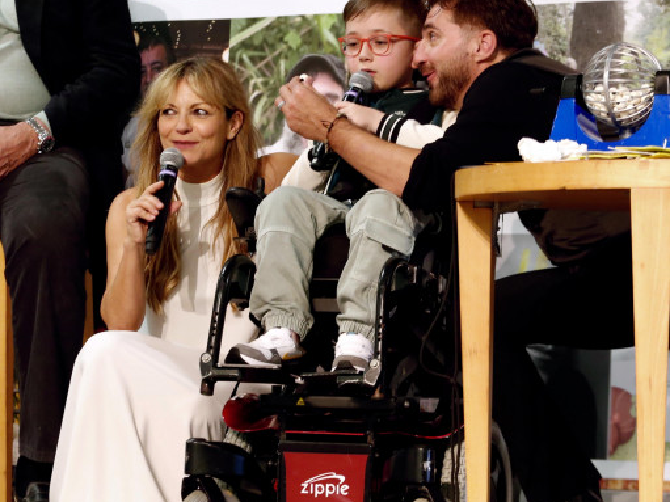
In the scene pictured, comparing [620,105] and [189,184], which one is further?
[189,184]

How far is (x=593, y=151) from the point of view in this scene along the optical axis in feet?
14.3

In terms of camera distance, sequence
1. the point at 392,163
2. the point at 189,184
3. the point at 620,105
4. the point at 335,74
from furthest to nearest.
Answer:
the point at 335,74 > the point at 189,184 > the point at 392,163 > the point at 620,105

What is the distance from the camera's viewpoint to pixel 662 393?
13.2 ft

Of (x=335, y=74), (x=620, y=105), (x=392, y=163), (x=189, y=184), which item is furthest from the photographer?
(x=335, y=74)

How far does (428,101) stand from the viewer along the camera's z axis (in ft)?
20.2

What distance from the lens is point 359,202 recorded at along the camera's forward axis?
17.6 feet

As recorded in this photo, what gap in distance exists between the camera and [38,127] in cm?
687

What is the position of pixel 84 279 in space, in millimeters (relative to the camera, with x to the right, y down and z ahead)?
(-611, 70, 6632)

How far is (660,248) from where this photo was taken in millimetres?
4035

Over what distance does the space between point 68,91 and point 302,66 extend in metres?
0.98

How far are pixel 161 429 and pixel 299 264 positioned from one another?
0.66m

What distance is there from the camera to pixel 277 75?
7.79 metres

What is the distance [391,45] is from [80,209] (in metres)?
0.89

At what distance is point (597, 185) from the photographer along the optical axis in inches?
161

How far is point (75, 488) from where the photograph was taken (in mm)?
5712

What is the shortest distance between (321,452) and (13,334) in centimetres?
169

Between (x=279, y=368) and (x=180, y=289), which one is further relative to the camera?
(x=180, y=289)

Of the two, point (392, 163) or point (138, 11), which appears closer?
point (392, 163)

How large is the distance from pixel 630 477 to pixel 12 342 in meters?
1.64

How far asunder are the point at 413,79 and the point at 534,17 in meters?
0.46

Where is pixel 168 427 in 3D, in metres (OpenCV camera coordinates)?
(-0.36, 0.38, 5.83)

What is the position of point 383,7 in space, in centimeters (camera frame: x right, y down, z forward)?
(11, -58, 641)
